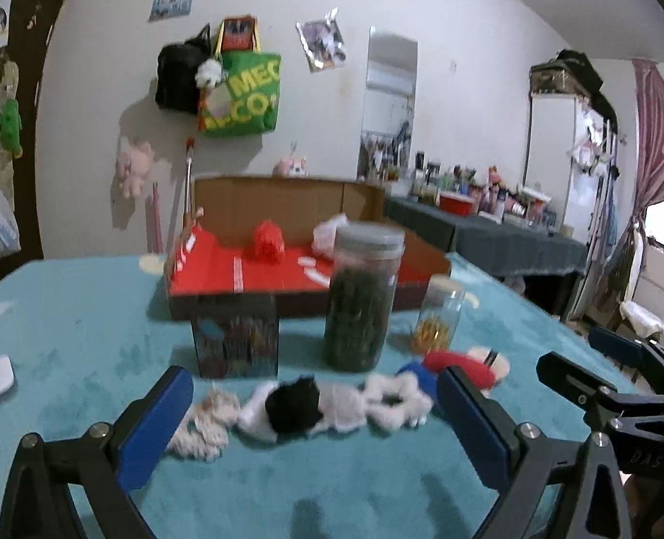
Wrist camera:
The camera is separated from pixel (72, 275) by 36 cm.
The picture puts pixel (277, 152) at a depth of 129 cm.
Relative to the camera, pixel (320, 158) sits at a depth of 136 cm.
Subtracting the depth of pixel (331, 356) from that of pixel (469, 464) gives -10 cm.
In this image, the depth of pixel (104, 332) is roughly 25 cm.
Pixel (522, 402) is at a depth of 22 cm.
